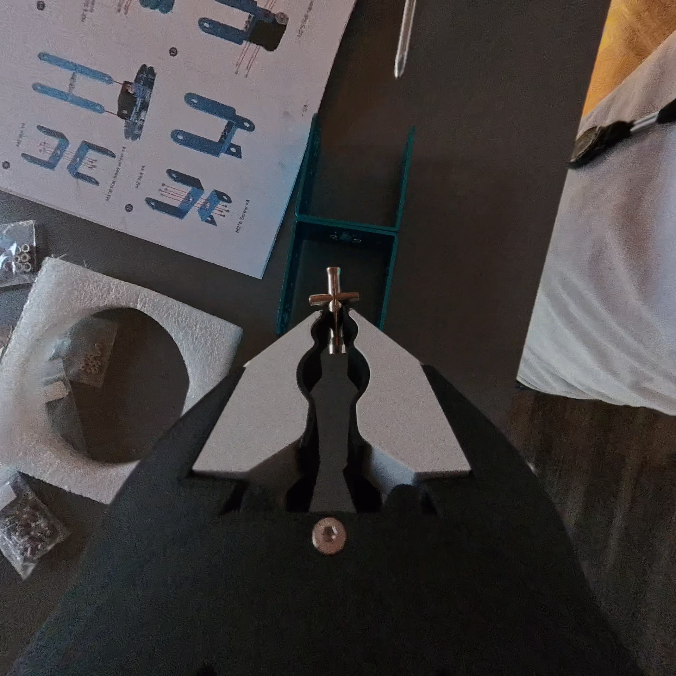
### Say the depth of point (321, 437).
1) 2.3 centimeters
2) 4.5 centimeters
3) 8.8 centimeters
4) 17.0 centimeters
4

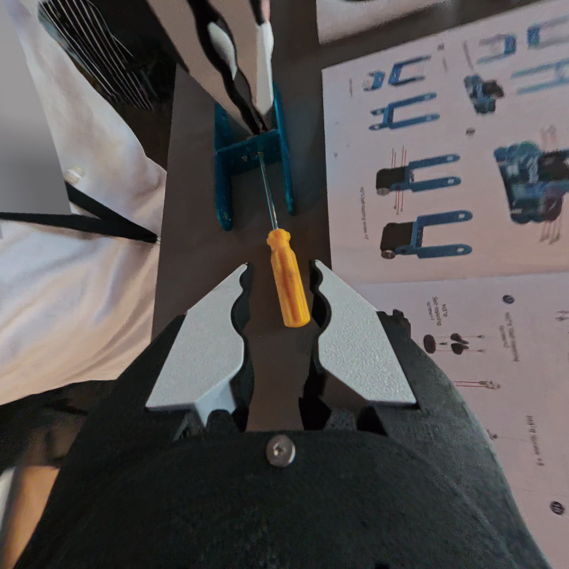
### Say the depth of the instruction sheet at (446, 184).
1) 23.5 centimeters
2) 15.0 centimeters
2

